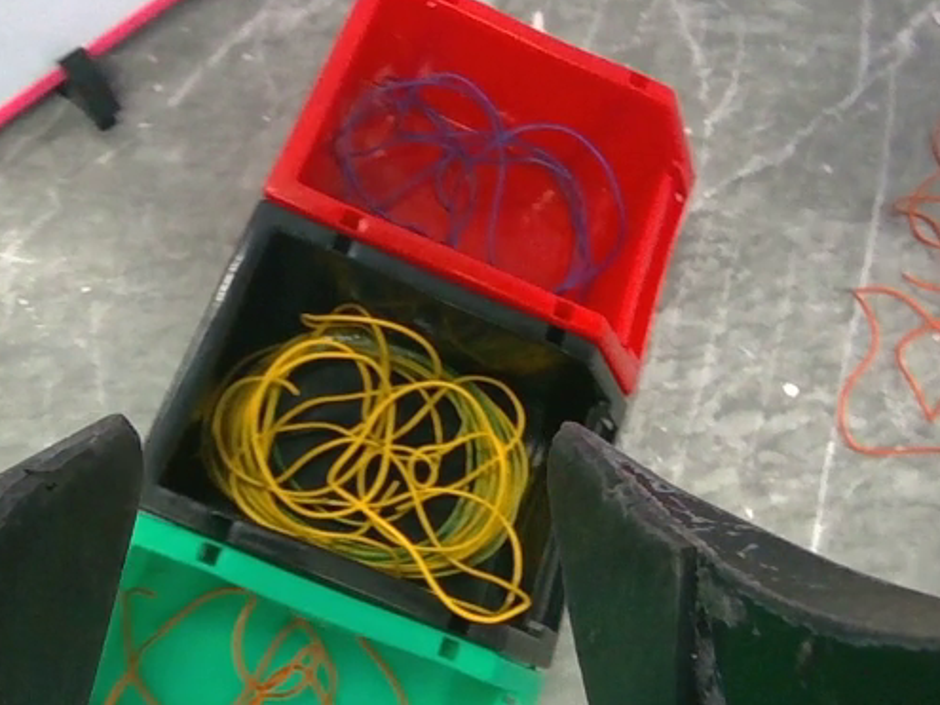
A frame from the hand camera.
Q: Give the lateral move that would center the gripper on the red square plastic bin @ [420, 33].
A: 0.9 inches to the right
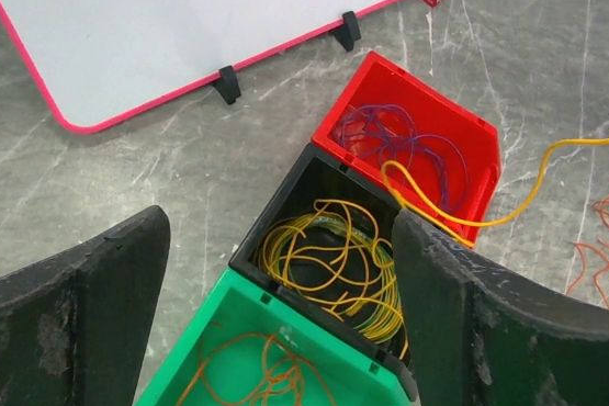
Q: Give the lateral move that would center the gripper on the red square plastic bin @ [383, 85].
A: 3.3 inches to the right
